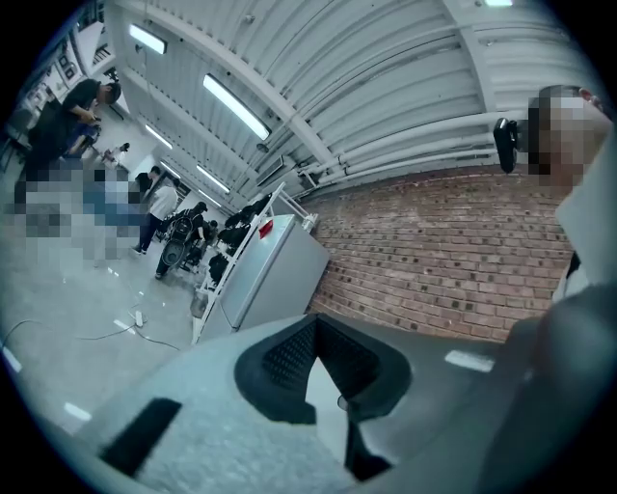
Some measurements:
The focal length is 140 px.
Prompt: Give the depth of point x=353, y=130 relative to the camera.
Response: Roughly 1.51 m

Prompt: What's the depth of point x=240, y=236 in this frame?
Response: Roughly 1.36 m

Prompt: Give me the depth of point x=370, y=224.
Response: Roughly 1.33 m

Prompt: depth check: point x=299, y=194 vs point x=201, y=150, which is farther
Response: Point x=201, y=150

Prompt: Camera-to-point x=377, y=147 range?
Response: Roughly 1.20 m

